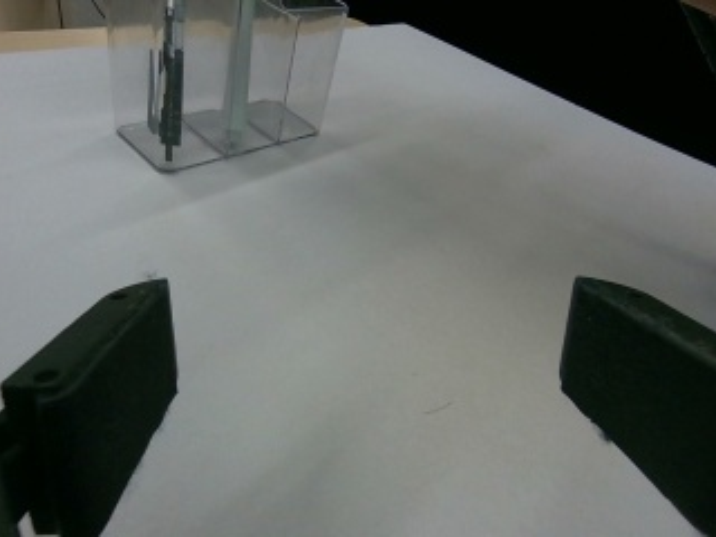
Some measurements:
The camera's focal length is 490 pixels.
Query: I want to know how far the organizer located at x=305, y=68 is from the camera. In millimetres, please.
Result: Roughly 293 millimetres
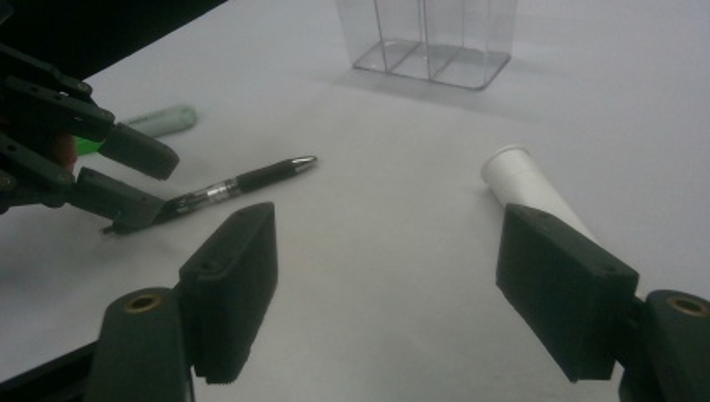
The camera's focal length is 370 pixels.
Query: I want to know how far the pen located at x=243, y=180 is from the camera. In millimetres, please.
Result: Roughly 242 millimetres
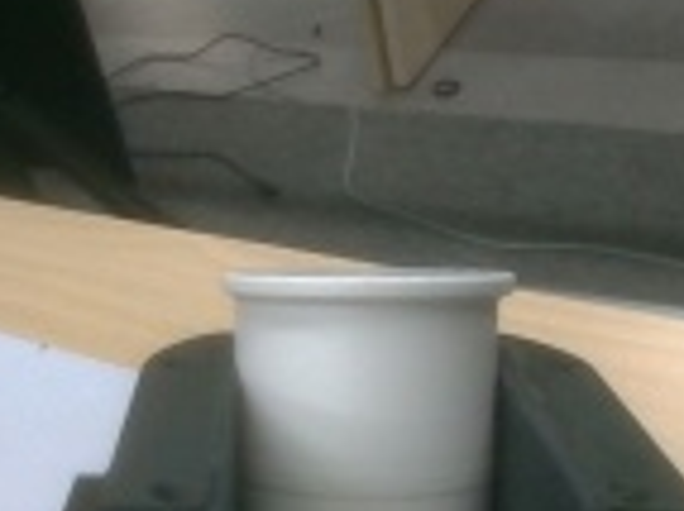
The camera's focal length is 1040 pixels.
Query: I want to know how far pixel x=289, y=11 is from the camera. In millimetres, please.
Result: Roughly 2196 millimetres
